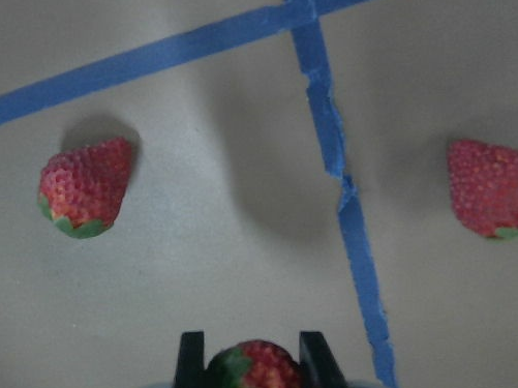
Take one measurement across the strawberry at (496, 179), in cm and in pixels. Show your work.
Actual size ≈ 3.1 cm
Edges: (496, 145), (496, 237)
Apparent size = 237 - 145 = 92 px
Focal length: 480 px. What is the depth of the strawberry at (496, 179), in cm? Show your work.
Distance from the camera = focal length × actual size / apparent size = 480 × 3.1 / 92 = 16.2 cm
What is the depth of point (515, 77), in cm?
16.3
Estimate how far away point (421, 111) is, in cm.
16.9
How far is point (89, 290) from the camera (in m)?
0.210
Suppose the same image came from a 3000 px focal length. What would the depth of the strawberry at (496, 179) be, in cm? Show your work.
Distance from the camera = focal length × actual size / apparent size = 3000 × 3.1 / 92 = 101.1 cm
